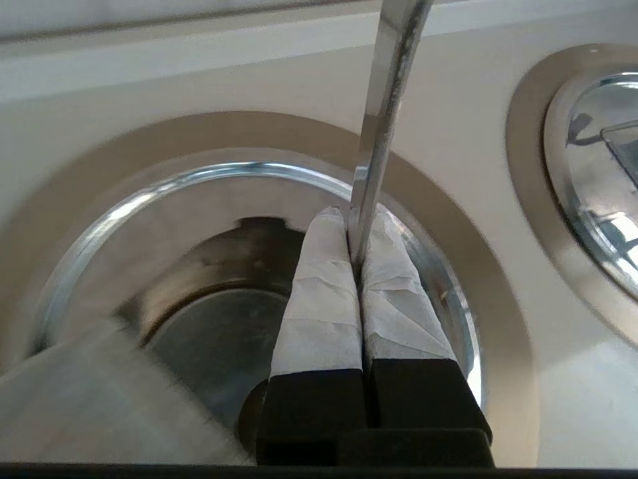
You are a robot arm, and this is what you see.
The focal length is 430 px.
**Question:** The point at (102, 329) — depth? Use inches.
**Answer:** 8.7 in.

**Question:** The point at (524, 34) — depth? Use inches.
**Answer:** 15.8 in.

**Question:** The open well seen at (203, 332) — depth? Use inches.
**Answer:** 9.3 in.

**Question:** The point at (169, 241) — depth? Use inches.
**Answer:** 9.8 in.

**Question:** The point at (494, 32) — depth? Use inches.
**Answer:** 15.4 in.

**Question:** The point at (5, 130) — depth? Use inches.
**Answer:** 10.1 in.

